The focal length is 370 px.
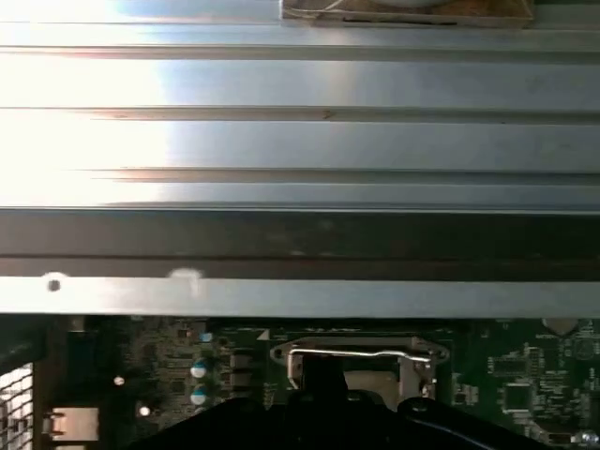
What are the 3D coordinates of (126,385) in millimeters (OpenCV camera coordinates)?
(-99, 90, 212)

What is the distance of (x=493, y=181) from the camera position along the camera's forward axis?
0.246 m

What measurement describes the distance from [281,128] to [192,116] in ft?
0.193

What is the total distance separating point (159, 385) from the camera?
0.213 meters

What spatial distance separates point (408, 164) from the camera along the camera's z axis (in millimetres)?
245

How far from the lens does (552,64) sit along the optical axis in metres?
0.242

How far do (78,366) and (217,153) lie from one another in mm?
149

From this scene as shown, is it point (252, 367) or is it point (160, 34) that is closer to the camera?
point (252, 367)

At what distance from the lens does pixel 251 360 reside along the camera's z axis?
0.212 m

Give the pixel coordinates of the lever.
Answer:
[361, 354]

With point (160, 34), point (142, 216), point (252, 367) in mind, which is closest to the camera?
point (142, 216)

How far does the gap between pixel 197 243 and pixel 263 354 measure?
0.164 m

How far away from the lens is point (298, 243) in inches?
2.55

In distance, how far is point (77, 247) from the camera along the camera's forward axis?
0.065 metres

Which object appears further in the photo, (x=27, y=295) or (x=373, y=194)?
(x=373, y=194)

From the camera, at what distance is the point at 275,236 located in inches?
2.55

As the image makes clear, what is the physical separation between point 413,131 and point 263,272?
209 mm

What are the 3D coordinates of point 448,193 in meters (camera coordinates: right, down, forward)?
(0.100, -0.024, 0.247)
